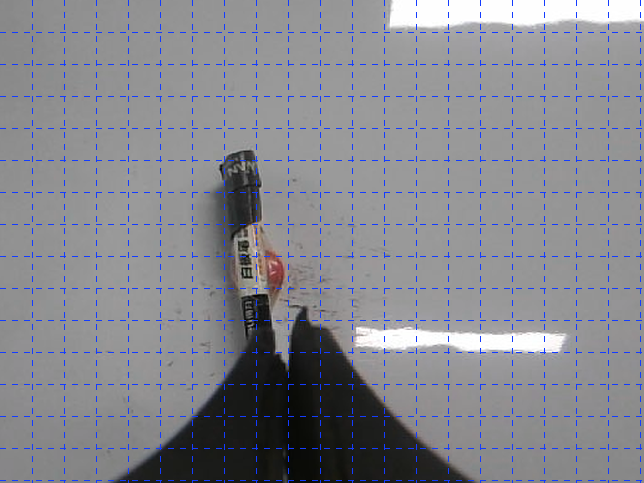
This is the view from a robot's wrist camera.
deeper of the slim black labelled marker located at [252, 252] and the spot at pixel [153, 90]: spot at pixel [153, 90]
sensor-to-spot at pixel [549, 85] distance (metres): 0.371
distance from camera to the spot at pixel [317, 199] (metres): 0.355
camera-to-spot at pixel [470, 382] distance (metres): 0.334
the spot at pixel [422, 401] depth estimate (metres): 0.332
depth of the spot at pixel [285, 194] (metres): 0.355
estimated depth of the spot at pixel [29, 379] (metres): 0.331
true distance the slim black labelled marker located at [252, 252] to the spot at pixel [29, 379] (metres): 0.142
